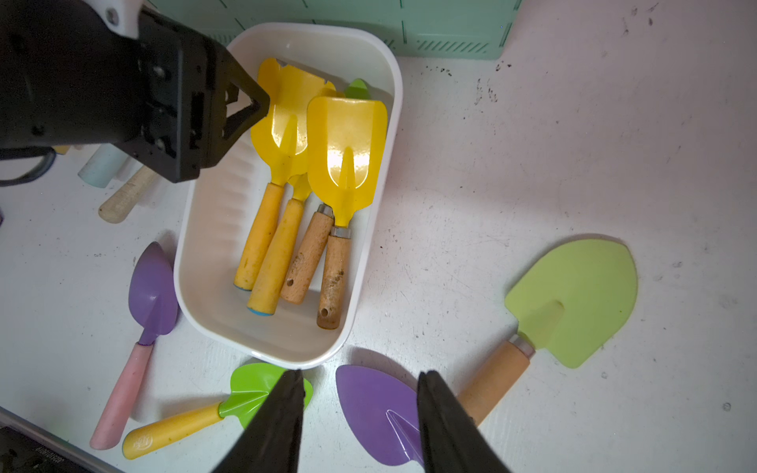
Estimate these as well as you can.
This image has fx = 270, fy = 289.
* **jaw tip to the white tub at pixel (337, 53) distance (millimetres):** 240
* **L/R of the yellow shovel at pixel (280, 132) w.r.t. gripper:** left
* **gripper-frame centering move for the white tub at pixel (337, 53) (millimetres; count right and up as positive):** (-27, 117)
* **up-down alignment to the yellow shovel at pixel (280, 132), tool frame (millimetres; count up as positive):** 57
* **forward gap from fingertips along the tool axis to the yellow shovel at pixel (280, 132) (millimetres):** 206
